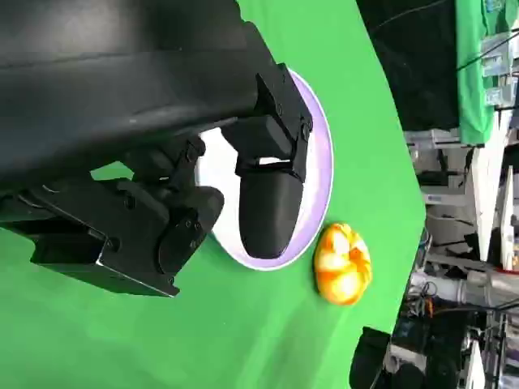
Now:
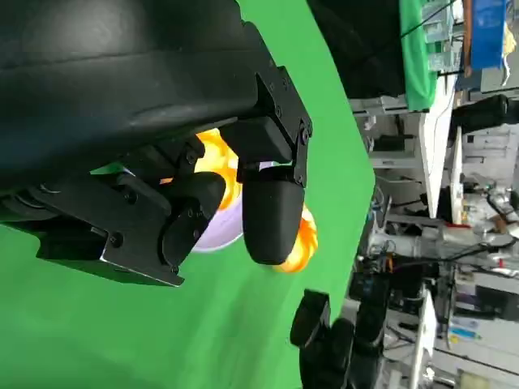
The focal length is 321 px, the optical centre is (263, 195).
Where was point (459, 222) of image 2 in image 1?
[510, 268]
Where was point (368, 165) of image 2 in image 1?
[420, 197]
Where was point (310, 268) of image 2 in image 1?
[360, 302]
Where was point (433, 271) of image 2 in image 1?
[479, 320]
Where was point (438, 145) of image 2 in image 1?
[490, 183]
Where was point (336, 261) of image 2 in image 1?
[385, 297]
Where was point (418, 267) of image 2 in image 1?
[462, 313]
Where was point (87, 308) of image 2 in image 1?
[147, 319]
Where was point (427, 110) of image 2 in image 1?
[482, 145]
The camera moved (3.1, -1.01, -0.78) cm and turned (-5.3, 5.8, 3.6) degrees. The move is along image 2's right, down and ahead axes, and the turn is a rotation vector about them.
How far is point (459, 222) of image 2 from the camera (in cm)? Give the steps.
Match in image 1: (510, 268)
Lens distortion: small
Without the rotation = (510, 268) rotated by (5.3, -5.8, -3.6) degrees = (462, 220)
Shift in x = 462 − 459 = 3 px, too small to triangulate
Depth ≈ 266.7 cm
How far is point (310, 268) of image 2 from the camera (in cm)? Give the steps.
Match in image 1: (360, 302)
Lens distortion: small
Without the rotation = (360, 302) rotated by (5.3, -5.8, -3.6) degrees = (329, 263)
Shift in x = 329 − 310 = 19 px
Pixels from centre = 329 − 263 = 66 px
Depth = (focal length × move right − pixels from centre × move ahead) / shift = (321 × 3.1 − 66 × (-0.78)) / 19 = (995.1 − (-51.48)) / 19 = 1046.58 / 19 = 55.1 cm
